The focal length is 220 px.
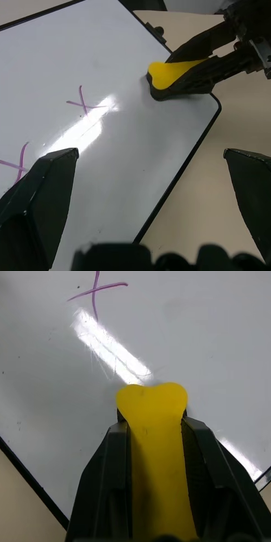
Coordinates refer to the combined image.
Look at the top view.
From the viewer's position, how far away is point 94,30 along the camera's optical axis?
233 millimetres

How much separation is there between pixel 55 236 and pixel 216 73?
18.0 centimetres

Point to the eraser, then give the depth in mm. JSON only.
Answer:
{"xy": [167, 74], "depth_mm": 221}

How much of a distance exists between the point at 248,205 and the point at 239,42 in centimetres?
16.4

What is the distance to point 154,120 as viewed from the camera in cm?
22.0

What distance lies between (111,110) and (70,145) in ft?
0.167

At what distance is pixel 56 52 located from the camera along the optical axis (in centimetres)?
20.1

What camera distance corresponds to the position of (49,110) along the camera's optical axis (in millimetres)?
177

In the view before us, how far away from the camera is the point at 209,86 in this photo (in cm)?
21.4

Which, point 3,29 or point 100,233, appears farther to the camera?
point 3,29

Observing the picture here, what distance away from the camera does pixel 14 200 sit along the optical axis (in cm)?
6.1

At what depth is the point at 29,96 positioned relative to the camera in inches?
6.86

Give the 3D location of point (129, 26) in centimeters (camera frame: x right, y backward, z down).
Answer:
(-0.8, -26.0, -12.8)

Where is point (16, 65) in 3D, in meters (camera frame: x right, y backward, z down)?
(-0.097, -0.180, -0.057)

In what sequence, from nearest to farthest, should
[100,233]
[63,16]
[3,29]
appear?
[100,233] < [3,29] < [63,16]

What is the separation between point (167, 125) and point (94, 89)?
80 millimetres

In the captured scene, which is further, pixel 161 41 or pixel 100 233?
pixel 161 41

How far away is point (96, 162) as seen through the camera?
17.7 centimetres
